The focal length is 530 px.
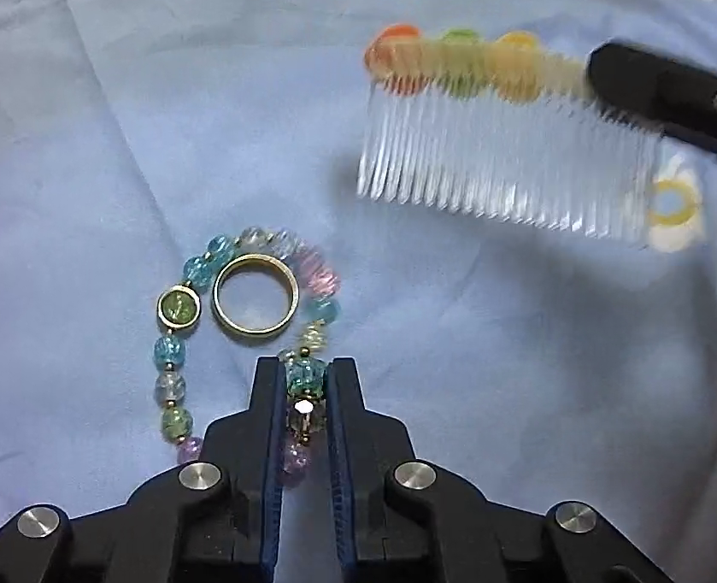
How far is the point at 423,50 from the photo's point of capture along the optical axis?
13.7 cm

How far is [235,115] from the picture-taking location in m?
0.164

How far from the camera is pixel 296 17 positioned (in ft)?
0.621

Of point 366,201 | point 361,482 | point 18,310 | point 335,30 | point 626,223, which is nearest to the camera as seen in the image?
point 361,482

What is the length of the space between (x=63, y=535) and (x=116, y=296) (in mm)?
81

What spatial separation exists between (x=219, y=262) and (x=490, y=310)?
0.271ft

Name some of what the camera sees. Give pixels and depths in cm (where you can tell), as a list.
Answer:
- clear hair comb [497,140]
- blue bedsheet [173,38]: 17.0 cm
- beaded bracelet [179,308]

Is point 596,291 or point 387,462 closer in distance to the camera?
point 387,462

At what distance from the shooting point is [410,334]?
0.496 ft

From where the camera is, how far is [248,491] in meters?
0.080

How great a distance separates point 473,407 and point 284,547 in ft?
0.213

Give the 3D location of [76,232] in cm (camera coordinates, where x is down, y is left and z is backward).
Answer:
(-1.6, 8.0, -13.5)

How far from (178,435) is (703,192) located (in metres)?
0.232

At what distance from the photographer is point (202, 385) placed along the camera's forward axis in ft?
0.427

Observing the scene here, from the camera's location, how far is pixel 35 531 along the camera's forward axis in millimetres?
61

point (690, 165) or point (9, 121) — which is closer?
point (9, 121)

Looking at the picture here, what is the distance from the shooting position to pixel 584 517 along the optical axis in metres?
0.071

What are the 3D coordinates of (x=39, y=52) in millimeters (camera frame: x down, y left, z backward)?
(-86, 116, -153)
